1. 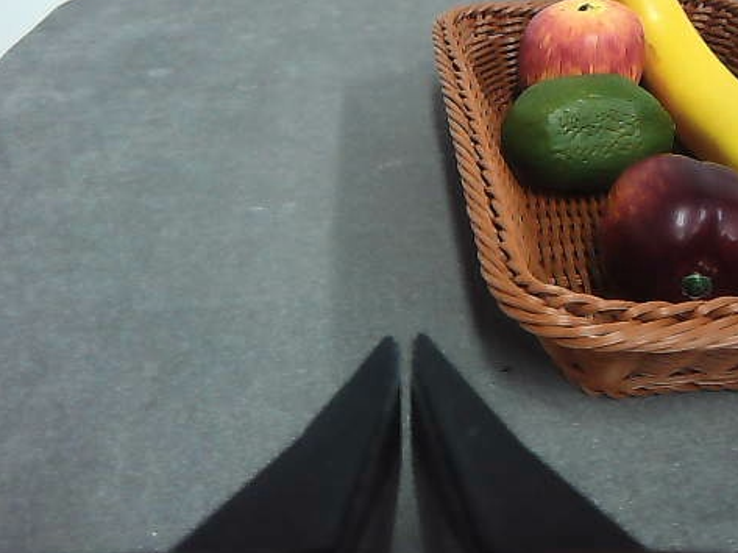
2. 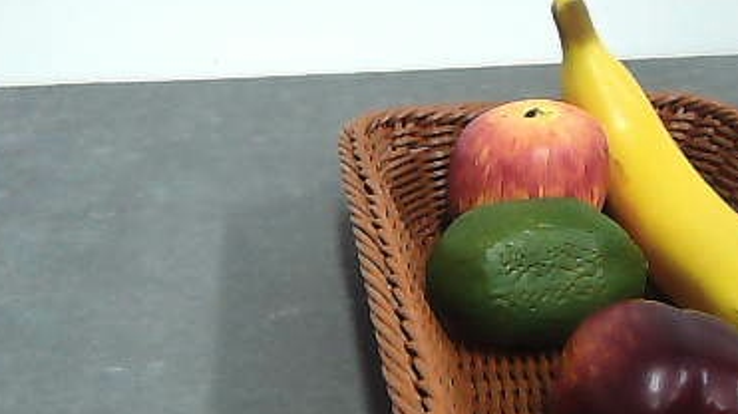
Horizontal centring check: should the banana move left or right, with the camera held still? left
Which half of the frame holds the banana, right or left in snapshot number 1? right
